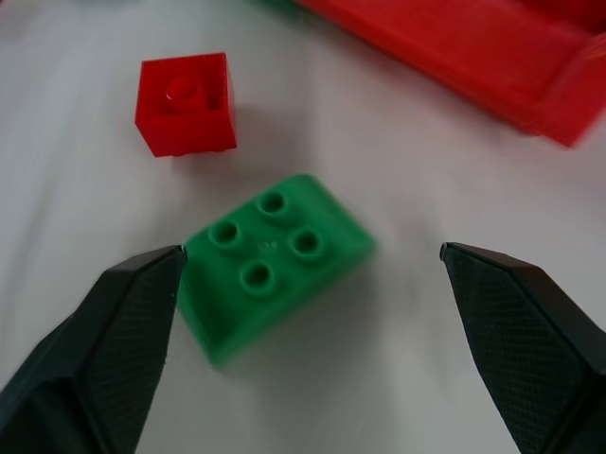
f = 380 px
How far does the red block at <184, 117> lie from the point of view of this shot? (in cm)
12.9 cm
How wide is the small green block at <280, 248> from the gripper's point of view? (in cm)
3.5 cm
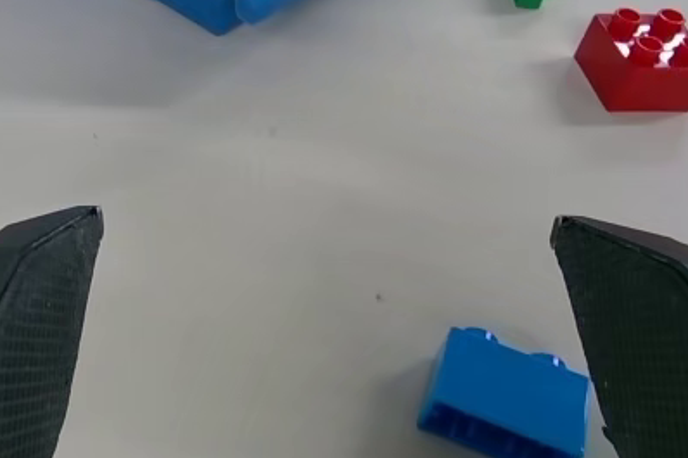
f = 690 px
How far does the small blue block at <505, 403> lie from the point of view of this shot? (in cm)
14.1 cm
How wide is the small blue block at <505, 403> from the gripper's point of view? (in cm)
2.3 cm
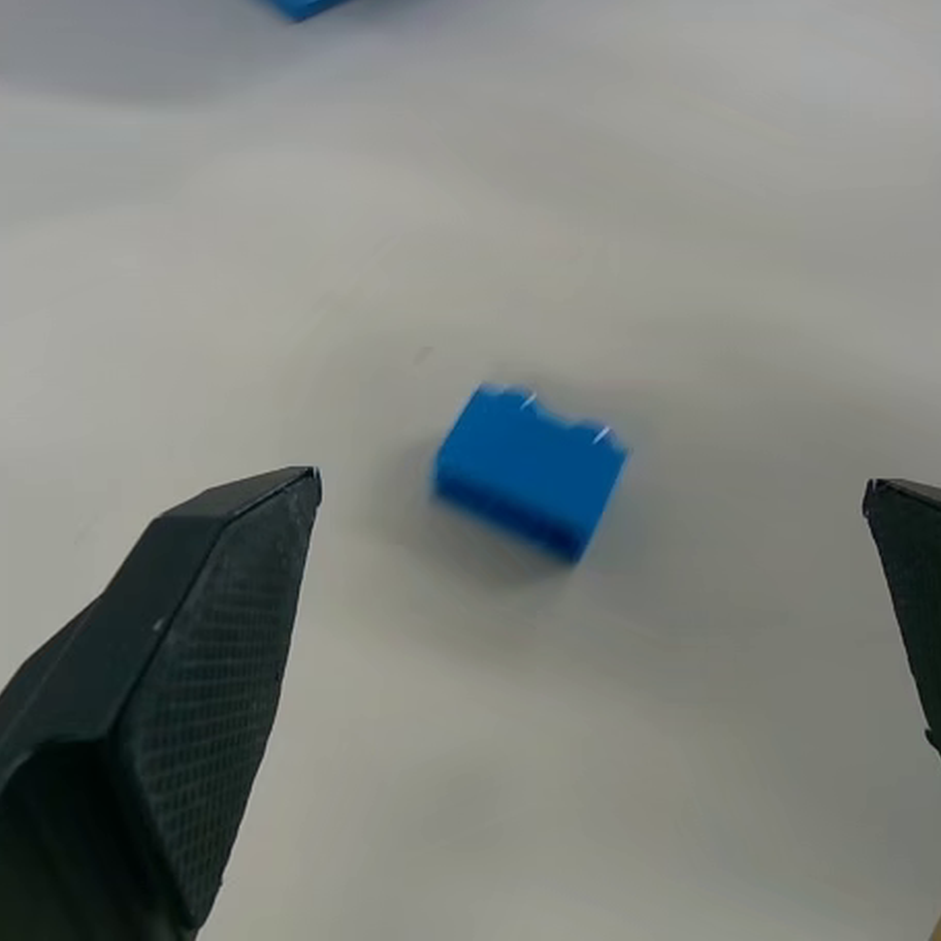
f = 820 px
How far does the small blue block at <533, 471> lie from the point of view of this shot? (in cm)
15.3 cm
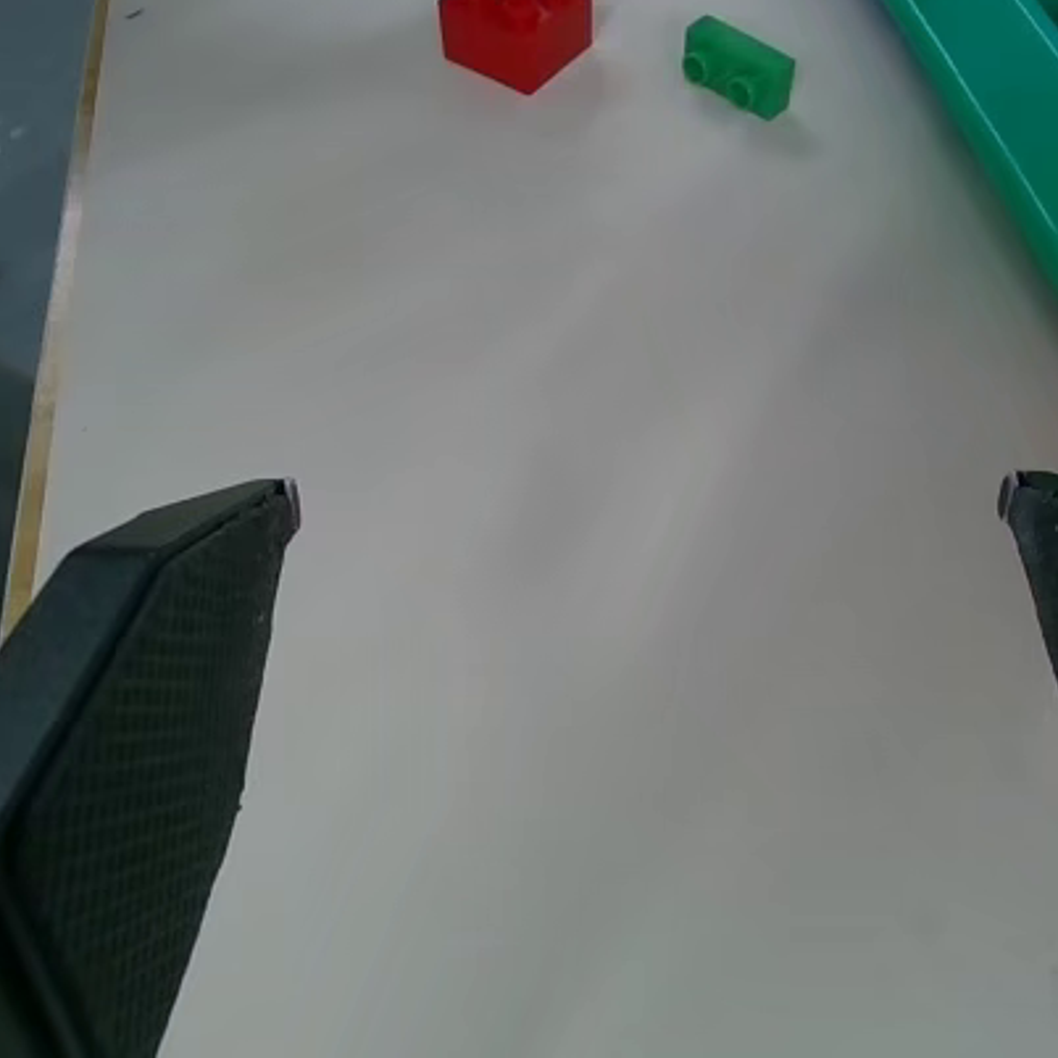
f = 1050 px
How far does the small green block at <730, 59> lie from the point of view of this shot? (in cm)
28.3 cm
